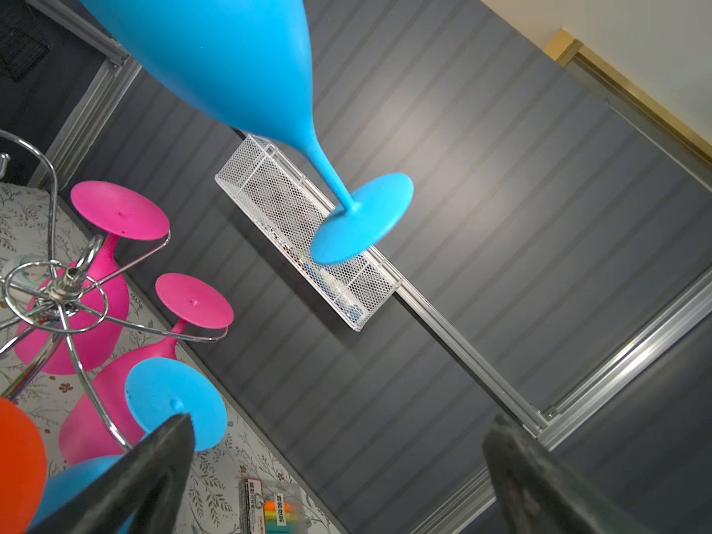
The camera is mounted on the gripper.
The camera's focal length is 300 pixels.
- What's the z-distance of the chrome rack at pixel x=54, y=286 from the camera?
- 18.7 centimeters
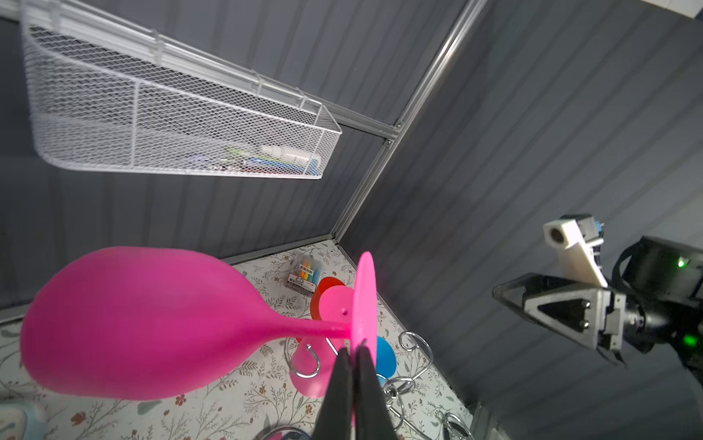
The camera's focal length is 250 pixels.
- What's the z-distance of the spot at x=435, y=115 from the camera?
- 77.5 centimeters
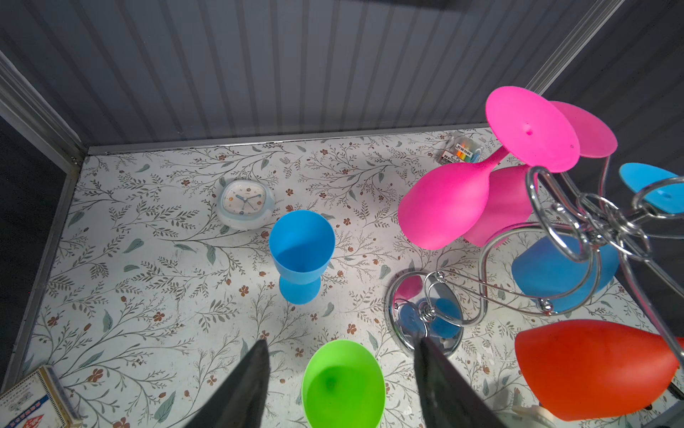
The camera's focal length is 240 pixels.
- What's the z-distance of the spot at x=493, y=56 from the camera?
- 62.1 centimeters
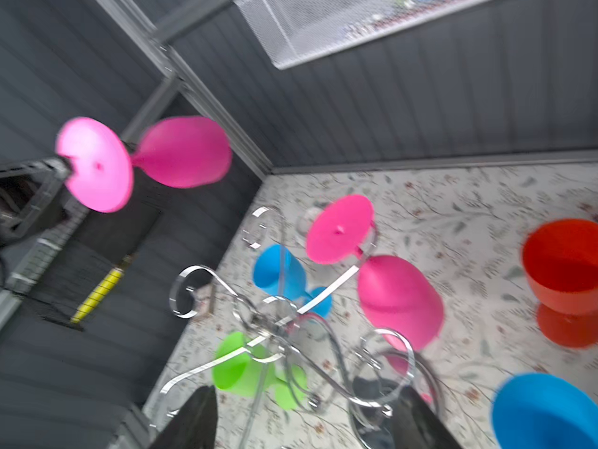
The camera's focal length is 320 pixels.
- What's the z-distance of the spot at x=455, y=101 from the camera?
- 57.9 centimeters
